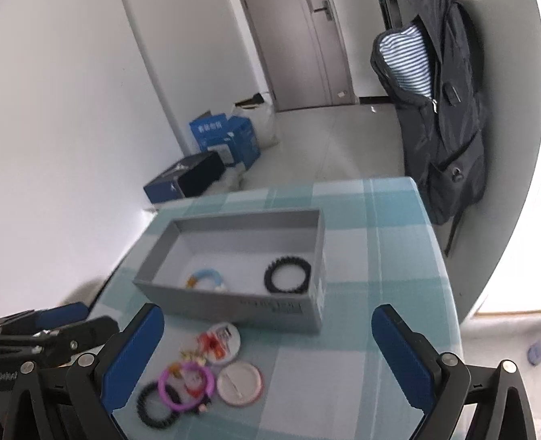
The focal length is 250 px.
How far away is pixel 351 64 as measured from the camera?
1.896m

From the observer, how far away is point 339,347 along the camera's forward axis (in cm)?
18.1

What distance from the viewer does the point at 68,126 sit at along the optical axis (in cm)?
72.1

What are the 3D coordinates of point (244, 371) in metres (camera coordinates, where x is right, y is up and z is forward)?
(-0.023, -0.129, 0.184)

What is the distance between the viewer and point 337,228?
0.290 m

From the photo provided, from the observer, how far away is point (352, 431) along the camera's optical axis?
123 mm

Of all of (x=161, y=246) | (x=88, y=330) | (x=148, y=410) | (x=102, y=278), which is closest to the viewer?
(x=88, y=330)

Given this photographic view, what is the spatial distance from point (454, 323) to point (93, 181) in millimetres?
1193

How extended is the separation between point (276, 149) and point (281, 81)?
113.1cm

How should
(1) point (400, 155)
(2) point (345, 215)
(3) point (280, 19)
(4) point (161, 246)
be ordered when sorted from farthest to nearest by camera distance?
(3) point (280, 19) > (1) point (400, 155) > (2) point (345, 215) > (4) point (161, 246)

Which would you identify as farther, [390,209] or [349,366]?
[390,209]

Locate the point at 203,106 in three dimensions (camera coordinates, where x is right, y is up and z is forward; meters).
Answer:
(-0.453, 0.783, 1.537)

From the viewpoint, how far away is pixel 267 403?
0.521 ft

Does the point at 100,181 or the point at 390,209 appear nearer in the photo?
the point at 390,209

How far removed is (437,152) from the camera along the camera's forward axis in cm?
36.8

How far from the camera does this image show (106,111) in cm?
88.1

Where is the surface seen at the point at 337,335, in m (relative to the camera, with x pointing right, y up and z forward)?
(0.058, -0.098, 0.191)

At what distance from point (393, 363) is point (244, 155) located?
1468 millimetres

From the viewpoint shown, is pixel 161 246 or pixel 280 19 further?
pixel 280 19

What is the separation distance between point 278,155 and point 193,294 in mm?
1459

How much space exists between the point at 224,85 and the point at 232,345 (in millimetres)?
1967

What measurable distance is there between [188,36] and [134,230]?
1343 millimetres

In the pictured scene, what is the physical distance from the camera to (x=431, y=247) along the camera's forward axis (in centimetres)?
22.3
